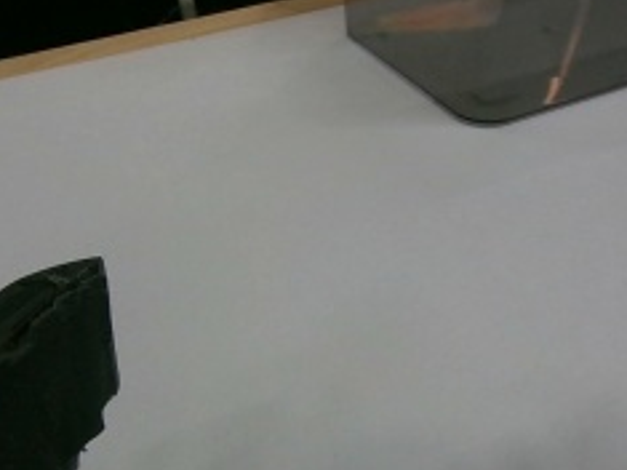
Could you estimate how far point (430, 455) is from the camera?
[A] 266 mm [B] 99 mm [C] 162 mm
[C] 162 mm
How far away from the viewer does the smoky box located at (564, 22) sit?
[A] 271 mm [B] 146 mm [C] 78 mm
[A] 271 mm
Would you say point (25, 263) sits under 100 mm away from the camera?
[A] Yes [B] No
[B] No
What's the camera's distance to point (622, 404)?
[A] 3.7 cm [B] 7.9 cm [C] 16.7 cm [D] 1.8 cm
[C] 16.7 cm
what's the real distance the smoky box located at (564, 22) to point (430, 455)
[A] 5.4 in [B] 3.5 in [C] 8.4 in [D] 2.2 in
[C] 8.4 in
